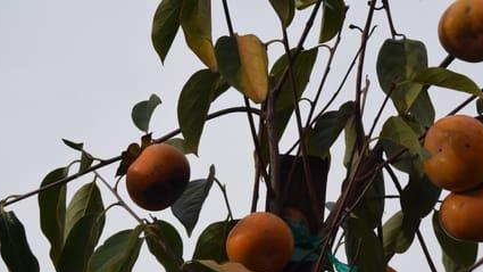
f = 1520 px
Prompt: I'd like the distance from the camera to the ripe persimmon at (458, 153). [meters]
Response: 1.51

